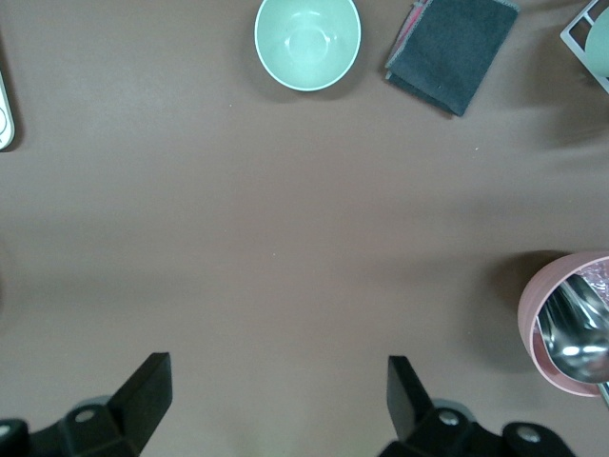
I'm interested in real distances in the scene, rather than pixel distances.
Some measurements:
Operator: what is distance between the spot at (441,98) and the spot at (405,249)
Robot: About 20.7 cm
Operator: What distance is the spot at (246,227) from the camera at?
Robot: About 52.4 cm
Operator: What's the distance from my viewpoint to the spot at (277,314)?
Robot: About 55.8 cm
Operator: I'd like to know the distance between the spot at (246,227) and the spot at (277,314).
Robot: About 14.2 cm
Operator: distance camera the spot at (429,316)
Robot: About 55.5 cm
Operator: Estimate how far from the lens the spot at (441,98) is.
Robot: About 45.9 cm
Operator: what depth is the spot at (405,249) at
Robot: About 52.9 cm
